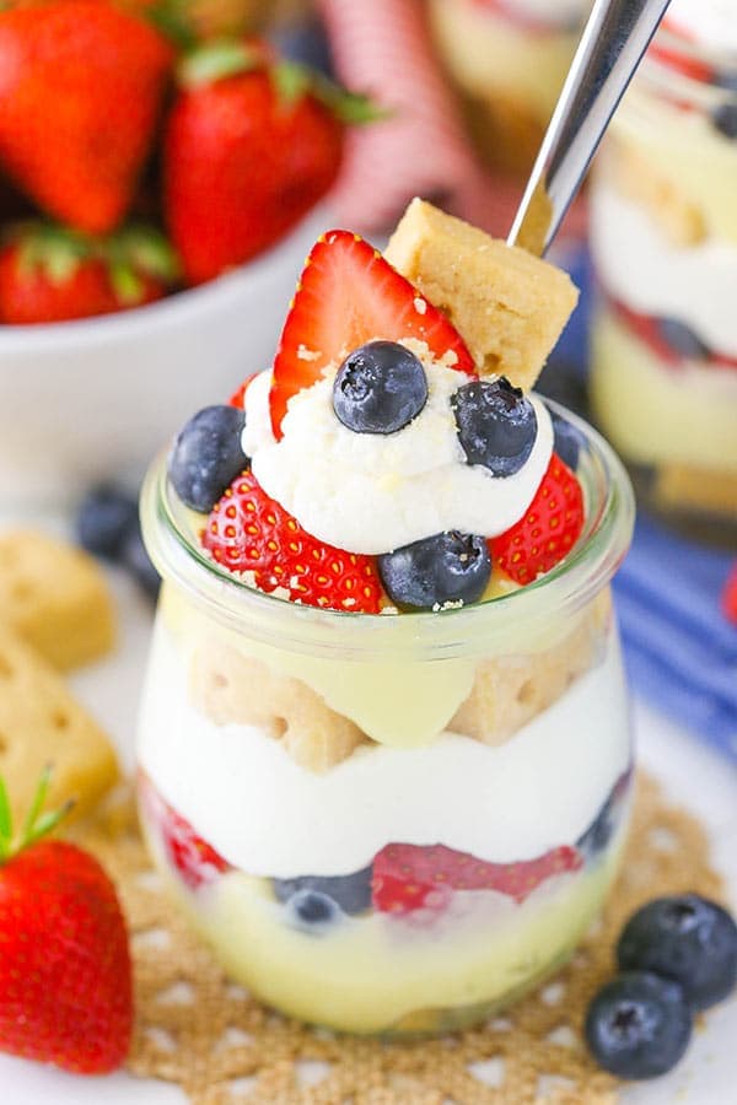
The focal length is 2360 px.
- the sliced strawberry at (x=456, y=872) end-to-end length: 30 mm
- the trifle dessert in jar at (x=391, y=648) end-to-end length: 116 mm
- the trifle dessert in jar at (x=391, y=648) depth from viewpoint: 316 mm
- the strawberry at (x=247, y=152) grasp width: 35 mm
